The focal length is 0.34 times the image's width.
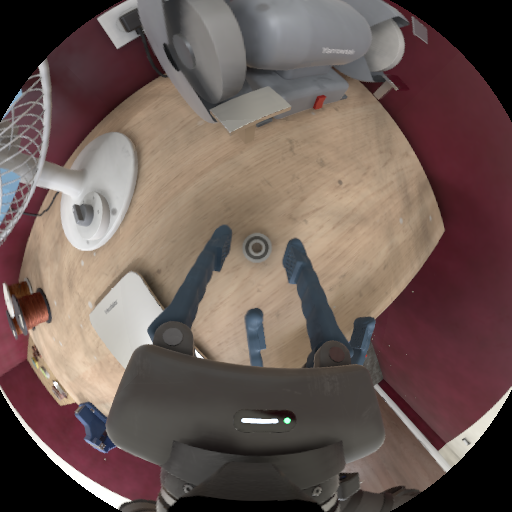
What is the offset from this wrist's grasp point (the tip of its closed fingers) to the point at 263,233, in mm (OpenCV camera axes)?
(7, -18, 38)

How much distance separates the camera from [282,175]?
209mm

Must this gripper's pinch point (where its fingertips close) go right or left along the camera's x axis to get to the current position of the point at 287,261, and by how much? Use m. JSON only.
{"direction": "right", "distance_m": 0.028}

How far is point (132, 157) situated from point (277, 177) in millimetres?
212

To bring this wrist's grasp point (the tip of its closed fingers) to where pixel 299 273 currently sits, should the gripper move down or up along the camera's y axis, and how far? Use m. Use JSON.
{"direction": "down", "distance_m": 0.025}

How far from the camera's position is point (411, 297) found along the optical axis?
504 mm

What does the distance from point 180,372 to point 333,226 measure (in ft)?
0.76

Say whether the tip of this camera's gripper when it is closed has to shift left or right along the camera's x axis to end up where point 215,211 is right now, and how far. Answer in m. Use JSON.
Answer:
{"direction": "left", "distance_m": 0.053}

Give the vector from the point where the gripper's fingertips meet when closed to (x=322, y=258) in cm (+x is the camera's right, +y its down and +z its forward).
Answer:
(8.7, 1.3, 4.5)

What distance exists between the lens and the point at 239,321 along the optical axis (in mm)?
222

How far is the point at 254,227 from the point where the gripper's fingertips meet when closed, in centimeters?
4.4

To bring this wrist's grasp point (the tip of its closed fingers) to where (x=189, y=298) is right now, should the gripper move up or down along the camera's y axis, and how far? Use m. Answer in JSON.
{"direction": "down", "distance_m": 0.033}

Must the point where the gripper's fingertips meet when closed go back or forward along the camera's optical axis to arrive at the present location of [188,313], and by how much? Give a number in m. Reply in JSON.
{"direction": "back", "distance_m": 0.094}

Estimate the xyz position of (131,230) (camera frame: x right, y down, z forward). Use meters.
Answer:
(-0.177, -0.036, 0.202)

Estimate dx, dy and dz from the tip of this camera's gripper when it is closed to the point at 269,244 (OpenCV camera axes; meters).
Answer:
(0.014, -0.004, 0.028)

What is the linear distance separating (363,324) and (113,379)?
48.6 centimetres

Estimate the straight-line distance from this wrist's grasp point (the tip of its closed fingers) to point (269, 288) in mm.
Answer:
70

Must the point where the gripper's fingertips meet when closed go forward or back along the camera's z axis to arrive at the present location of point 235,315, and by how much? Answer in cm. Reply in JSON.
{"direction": "forward", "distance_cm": 4.5}

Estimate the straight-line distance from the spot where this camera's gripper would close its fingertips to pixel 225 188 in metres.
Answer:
0.09

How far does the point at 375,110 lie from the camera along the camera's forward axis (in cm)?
20.4
